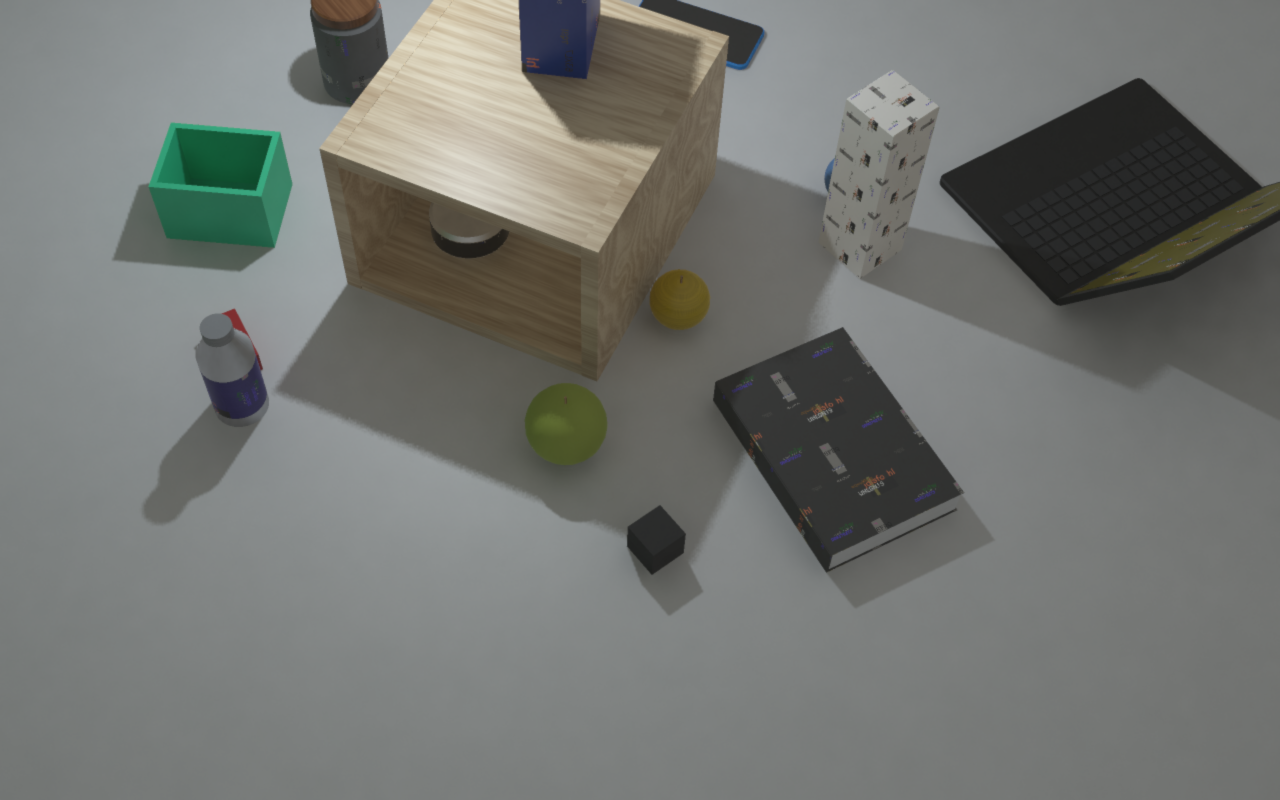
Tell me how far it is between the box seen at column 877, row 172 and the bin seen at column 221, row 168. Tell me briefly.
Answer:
About 0.72m, straight-line.
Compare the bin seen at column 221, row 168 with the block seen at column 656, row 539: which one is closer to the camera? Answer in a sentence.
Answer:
The closer one is the block.
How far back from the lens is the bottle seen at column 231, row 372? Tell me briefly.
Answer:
1.48m.
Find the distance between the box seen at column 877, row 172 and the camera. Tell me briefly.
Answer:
About 1.55m.
